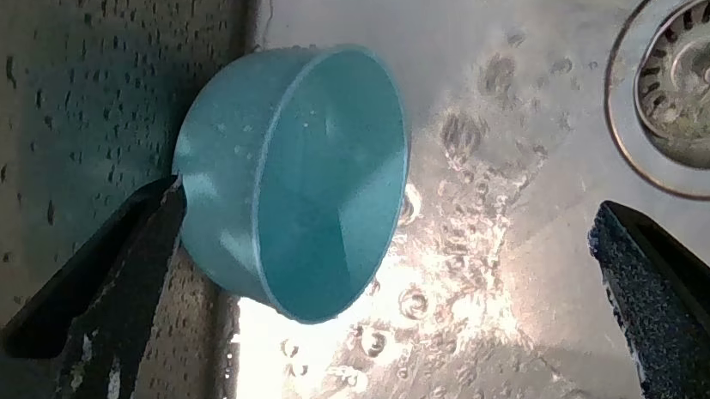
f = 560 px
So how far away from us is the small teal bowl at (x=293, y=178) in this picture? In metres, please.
I'd estimate 0.282 m.

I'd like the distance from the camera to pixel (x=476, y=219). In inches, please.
I'd estimate 11.7 in.

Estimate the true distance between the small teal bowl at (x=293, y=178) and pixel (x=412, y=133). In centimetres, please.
About 6.6 cm, straight-line.

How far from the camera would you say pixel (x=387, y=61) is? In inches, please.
I'd say 11.3 in.

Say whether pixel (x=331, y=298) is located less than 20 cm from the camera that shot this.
No

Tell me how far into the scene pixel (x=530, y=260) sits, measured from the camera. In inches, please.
I'd estimate 11.7 in.

